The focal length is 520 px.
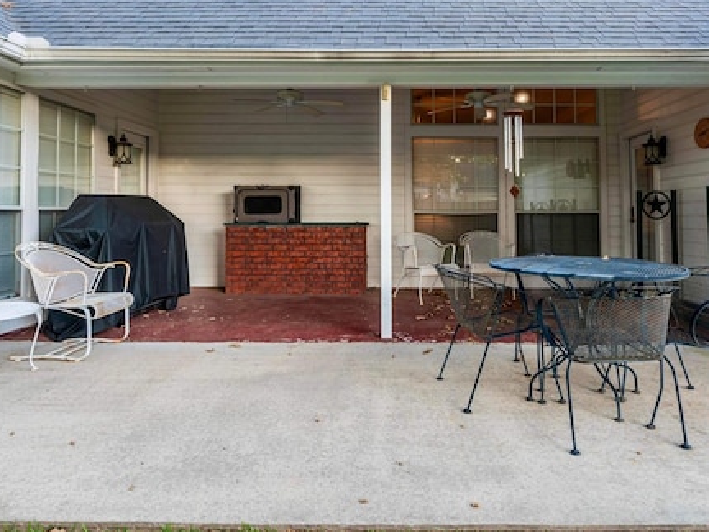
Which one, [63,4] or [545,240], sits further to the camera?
[545,240]

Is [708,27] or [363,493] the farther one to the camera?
[708,27]

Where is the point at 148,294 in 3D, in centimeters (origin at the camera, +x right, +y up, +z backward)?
(-229, -33, -584)

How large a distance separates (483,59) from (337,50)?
132 centimetres

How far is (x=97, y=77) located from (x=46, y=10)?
1.37m

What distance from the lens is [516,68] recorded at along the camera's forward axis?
4.81 metres

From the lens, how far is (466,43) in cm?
491

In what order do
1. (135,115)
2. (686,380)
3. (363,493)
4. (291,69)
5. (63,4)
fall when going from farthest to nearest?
(135,115)
(63,4)
(291,69)
(686,380)
(363,493)

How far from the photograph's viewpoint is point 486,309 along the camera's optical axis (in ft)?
10.5

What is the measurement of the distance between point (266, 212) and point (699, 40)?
569cm

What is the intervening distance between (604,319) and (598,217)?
592cm

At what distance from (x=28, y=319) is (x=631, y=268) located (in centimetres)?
549

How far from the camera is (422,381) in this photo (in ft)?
11.5

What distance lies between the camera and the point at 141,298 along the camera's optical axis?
5.73 metres

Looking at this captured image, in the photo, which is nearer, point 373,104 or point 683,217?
point 683,217

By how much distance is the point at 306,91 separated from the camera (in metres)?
8.10

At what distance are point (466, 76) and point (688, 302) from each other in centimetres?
290

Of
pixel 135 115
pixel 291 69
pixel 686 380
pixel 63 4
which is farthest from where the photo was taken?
pixel 135 115

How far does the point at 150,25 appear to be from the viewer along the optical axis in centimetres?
549

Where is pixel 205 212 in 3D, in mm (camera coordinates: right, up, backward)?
(-2368, 844, -8420)

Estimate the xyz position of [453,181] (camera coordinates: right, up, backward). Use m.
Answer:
(1.56, 1.31, -8.09)

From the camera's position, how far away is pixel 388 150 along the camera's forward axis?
4.94 metres

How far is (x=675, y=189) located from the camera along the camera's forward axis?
6268mm
